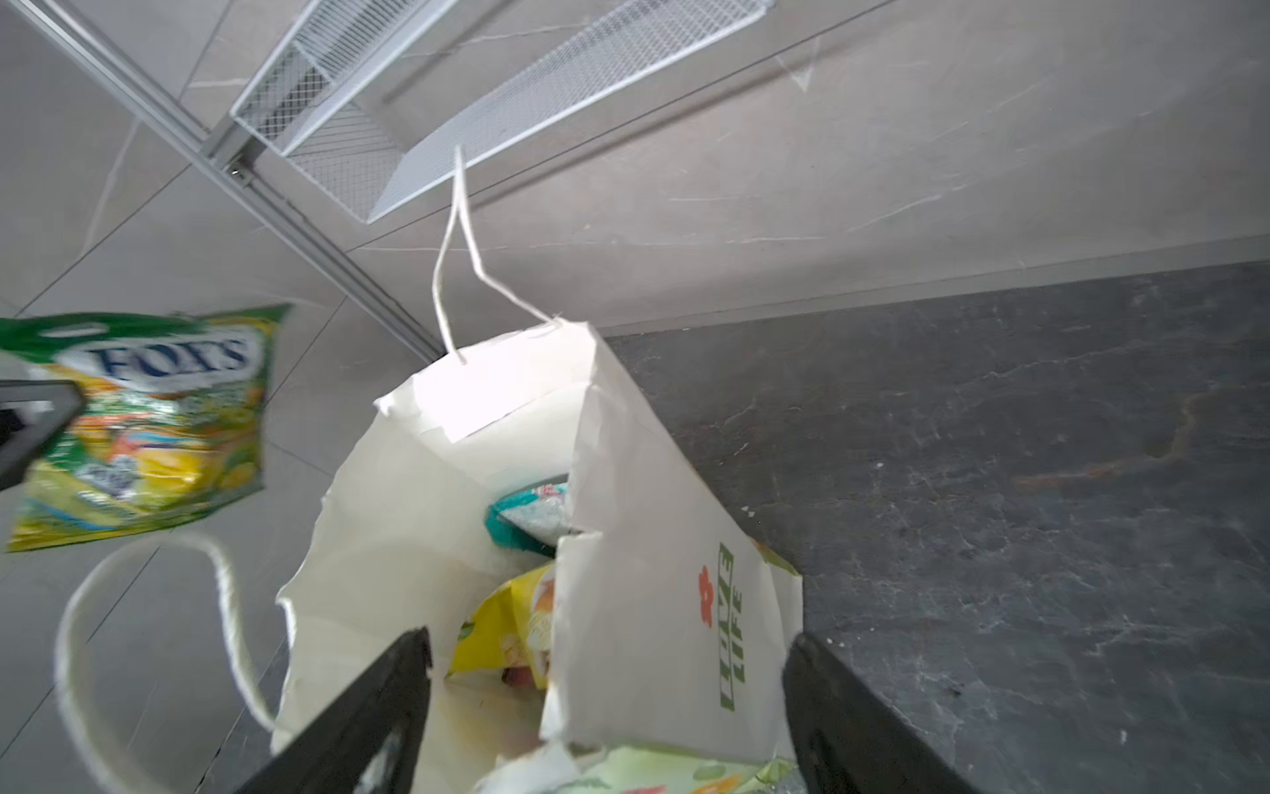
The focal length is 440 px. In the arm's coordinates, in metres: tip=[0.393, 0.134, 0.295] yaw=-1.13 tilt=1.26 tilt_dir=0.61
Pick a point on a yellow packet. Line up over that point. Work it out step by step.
Yellow packet: pixel (501, 633)
Where the gripper would land: (816, 773)
Error right in the image ≈ -0.149 m
Error up in the image ≈ 0.062 m
Image right, in the arm's axes = (cos(yaw), sin(yaw)) = (cos(-1.13), sin(-1.13)) = (0.427, -0.904)
Image up, in the arm's axes = (-sin(yaw), cos(yaw)) = (0.904, 0.427)
Move = error right · image right + error up · image up = -0.149 · (0.427, -0.904) + 0.062 · (0.904, 0.427) = (-0.008, 0.161) m
New position = tip + move = (0.393, 0.134) + (-0.008, 0.161) = (0.385, 0.295) m
Distance to move = √((-0.008)² + 0.161²) = 0.161 m
Already lined up (within 0.02 m)? 0.161 ≥ 0.02, so no
